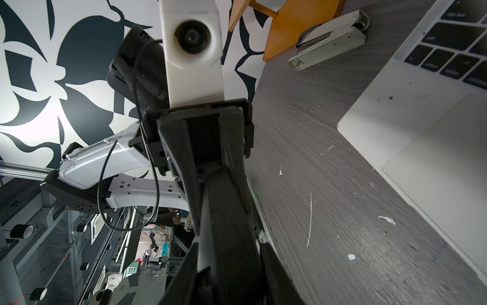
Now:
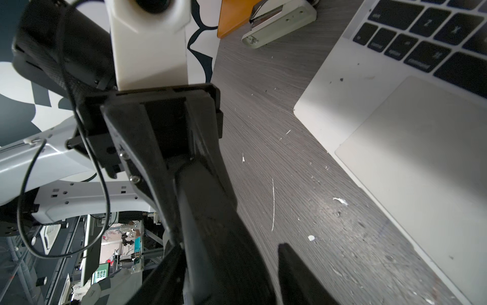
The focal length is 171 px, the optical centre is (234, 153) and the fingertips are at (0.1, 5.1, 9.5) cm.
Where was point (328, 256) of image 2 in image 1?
[371, 278]
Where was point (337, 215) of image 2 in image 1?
[382, 235]
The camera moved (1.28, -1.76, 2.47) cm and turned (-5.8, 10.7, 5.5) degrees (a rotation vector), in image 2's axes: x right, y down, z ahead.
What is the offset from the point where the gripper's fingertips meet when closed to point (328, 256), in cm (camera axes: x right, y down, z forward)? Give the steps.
Match in image 1: (371, 278)
Lens distortion: small
Without the rotation = (371, 278) rotated by (5.8, -10.7, -5.5) degrees = (327, 231)
Parallax in y = 231 − 256 = -25 px
Pixels from centre = 231 − 153 = 78 px
Depth = (focal length × move down − pixels from centre × move ahead) ÷ parallax = (171 × (-1.76) − 78 × 2.47) ÷ (-25) = (-300.96 − 192.66) ÷ (-25) = -493.62 ÷ (-25) = 19.7 cm
Right of the camera ≈ 10.9 cm
Down from the camera ≈ 11.0 cm
Offset = (right, down, depth) − fingertips = (10.9, 11.0, 19.7) − (0.1, 5.1, 9.5) = (10.8, 5.9, 10.2) cm
Would closing now pinch that exact spot? no
